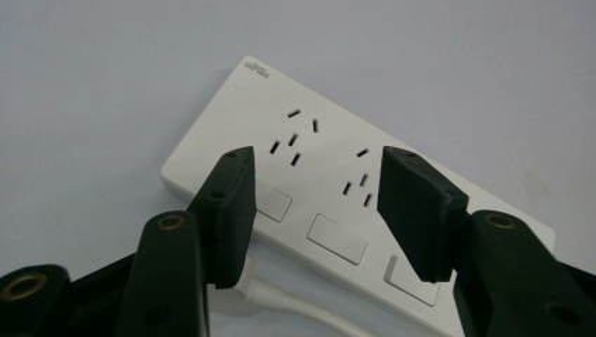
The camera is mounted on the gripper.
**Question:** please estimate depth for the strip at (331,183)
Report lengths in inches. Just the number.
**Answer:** 6.4

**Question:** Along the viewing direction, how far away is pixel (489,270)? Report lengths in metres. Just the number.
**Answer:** 0.065

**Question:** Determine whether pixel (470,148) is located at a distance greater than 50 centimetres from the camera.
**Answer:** No

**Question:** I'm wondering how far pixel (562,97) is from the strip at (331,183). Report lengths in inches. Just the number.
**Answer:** 9.3

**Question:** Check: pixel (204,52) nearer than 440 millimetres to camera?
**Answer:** Yes

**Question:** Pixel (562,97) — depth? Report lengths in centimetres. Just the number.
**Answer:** 25.6

